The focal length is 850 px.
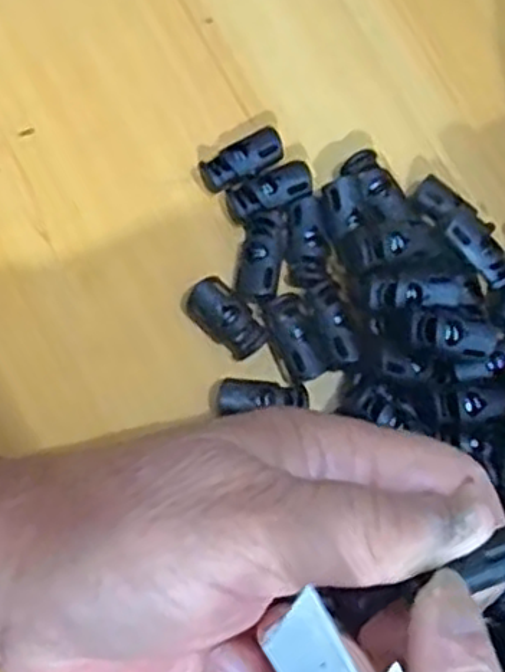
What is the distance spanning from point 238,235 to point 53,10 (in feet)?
0.330

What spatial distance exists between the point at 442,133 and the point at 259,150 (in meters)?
0.064

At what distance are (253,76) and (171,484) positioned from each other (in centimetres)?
16.4

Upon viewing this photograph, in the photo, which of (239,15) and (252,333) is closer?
(252,333)

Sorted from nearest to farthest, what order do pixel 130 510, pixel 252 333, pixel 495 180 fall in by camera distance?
pixel 130 510
pixel 252 333
pixel 495 180

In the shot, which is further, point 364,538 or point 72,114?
point 72,114

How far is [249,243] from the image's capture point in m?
0.272

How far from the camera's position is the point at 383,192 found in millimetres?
280

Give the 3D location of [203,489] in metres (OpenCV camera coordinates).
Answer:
(-0.010, 0.033, 0.180)

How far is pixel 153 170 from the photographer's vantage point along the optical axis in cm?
28.0

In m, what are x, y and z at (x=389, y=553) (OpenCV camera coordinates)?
(0.030, 0.047, 0.188)

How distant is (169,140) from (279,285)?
0.062 meters

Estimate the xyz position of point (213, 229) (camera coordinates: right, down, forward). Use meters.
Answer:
(-0.013, -0.034, 0.278)

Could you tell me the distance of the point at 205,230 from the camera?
0.909 feet

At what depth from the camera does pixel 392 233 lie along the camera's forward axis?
0.878 feet

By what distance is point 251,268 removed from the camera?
268mm

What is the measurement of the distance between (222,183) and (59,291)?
0.205 feet

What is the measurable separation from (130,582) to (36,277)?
0.415 feet

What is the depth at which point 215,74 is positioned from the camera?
0.957 ft

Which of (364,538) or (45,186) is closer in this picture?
(364,538)

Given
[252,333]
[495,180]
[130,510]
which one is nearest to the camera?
[130,510]

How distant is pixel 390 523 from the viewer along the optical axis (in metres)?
0.189

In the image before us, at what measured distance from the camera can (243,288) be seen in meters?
0.267
